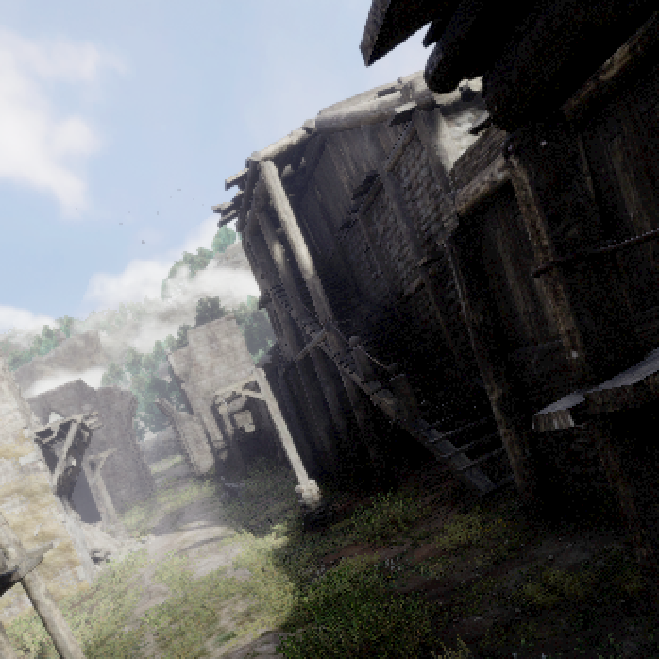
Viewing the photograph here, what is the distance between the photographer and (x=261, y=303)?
78.0ft

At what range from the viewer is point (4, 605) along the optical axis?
18900mm

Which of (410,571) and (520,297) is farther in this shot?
(410,571)

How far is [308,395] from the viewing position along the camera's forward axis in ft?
72.3

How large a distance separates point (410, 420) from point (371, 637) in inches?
305

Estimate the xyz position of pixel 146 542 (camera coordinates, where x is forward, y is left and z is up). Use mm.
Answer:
(25020, 8132, -9462)

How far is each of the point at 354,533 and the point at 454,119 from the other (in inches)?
367

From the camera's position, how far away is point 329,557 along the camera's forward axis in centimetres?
1267

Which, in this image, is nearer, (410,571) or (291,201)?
(410,571)

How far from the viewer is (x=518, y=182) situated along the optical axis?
4.54 meters

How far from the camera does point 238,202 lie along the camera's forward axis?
21.3 m

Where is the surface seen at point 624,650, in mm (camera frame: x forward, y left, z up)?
(5248, -2513, -2769)

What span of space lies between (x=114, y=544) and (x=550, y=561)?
2245cm

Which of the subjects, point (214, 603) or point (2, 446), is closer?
point (214, 603)

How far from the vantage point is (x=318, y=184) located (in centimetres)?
2116

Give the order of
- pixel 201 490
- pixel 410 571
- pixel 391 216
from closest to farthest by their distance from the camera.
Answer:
pixel 410 571 → pixel 391 216 → pixel 201 490

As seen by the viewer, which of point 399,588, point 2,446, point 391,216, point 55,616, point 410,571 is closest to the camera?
point 399,588

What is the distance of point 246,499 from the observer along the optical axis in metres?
26.7

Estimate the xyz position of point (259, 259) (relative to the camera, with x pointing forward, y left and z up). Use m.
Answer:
(22.73, 2.66, 2.48)

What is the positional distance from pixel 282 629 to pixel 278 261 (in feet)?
44.7

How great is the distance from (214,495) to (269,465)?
4.14 m

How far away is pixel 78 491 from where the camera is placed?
4232cm

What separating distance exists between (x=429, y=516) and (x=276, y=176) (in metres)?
10.9
